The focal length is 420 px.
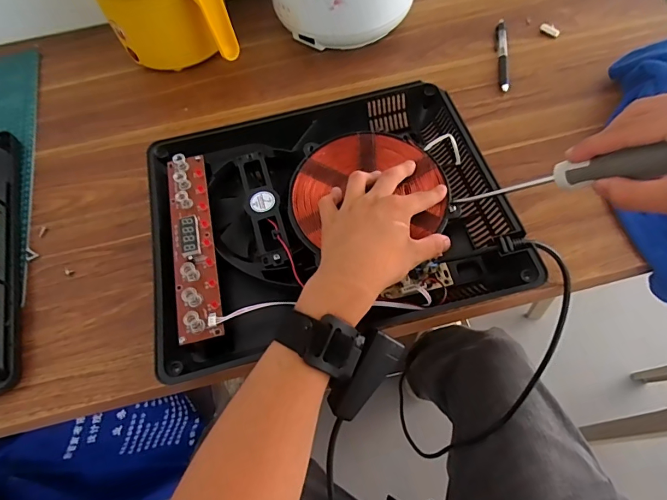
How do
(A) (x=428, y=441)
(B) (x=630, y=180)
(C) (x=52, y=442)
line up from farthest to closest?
(A) (x=428, y=441) → (C) (x=52, y=442) → (B) (x=630, y=180)

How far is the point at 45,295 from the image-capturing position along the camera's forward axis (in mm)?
445

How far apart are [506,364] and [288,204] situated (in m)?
0.369

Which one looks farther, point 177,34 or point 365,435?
point 365,435

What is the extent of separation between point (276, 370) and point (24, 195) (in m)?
0.443

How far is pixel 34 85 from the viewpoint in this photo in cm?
61.8

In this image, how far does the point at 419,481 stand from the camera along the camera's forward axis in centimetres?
92.6

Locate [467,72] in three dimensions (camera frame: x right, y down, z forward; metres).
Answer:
(0.182, -0.241, 0.566)

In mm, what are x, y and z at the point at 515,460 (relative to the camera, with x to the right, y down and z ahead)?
(215, 249, 493)

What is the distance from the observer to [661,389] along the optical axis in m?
1.073

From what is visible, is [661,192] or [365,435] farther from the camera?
[365,435]

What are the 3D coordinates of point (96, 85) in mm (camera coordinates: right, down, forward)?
(-349, -242, 616)

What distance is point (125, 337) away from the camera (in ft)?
1.370

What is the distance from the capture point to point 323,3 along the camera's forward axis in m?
0.530

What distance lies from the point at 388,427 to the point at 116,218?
30.50 inches

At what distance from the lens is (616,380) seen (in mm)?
1061

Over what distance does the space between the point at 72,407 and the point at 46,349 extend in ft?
0.241

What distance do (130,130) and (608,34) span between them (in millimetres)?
680

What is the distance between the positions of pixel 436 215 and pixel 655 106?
184 millimetres

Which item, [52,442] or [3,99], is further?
[52,442]

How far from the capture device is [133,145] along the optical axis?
546 millimetres

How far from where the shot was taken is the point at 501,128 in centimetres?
51.4

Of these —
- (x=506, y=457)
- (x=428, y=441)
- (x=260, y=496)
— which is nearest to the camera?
(x=260, y=496)
